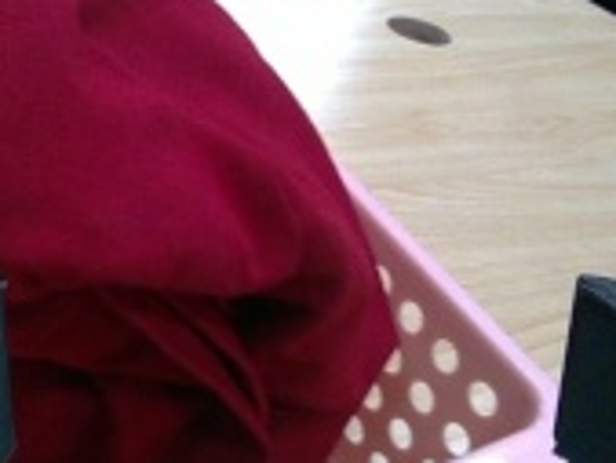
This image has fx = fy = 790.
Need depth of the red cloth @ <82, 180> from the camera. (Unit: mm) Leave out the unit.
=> 112
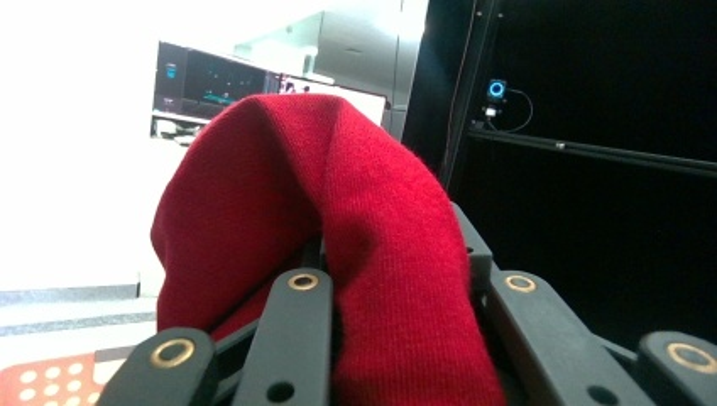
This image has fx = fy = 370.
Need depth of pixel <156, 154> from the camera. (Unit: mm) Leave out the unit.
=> 1731
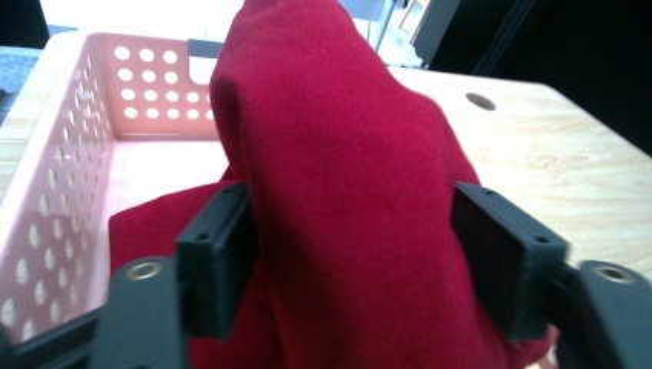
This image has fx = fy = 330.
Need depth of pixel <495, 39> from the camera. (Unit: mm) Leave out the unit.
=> 1544
